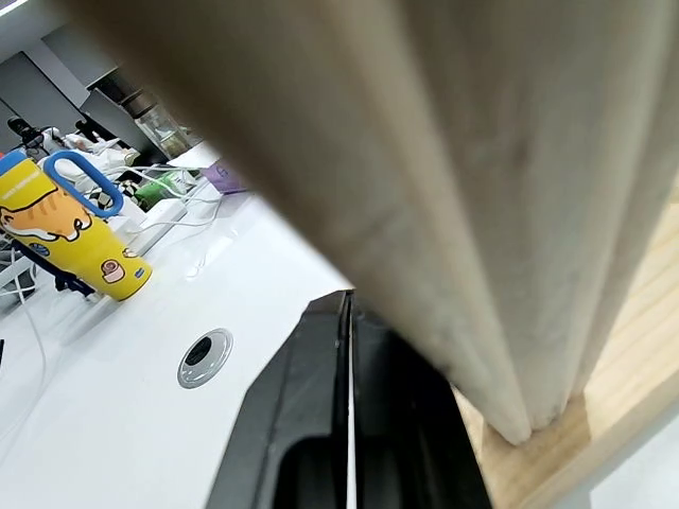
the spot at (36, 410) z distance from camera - 36.7 cm
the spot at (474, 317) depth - 6.4 cm
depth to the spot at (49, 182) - 38.3 cm
